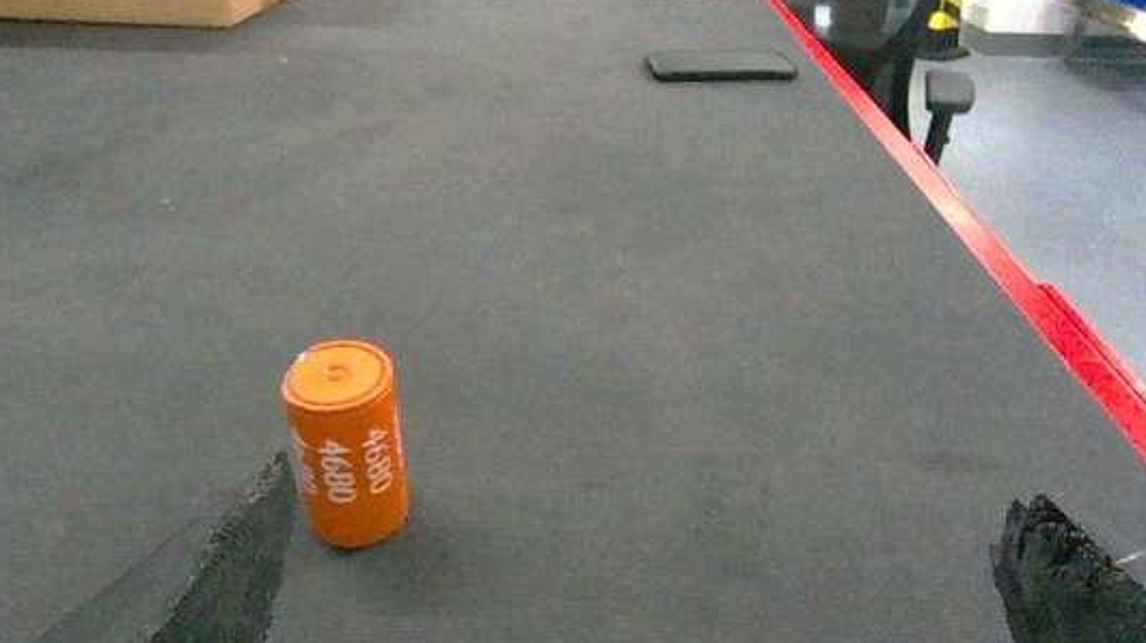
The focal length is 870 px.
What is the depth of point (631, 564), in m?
0.372
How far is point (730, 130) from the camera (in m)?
0.856
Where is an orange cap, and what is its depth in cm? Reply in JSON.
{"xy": [344, 443], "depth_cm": 34.2}
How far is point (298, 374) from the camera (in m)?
0.350
